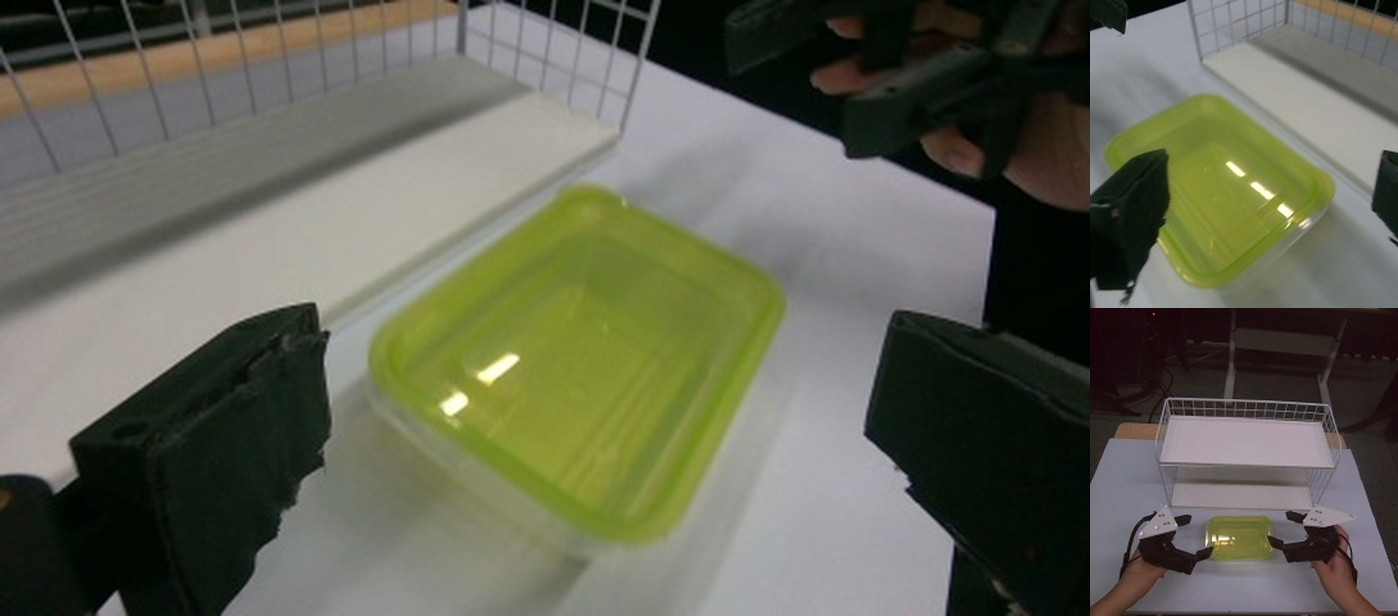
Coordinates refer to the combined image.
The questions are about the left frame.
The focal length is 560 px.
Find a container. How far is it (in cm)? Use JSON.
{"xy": [585, 352], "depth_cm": 25.9}
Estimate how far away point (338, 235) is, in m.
0.265
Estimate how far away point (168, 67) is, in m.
0.365
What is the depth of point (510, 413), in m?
0.227
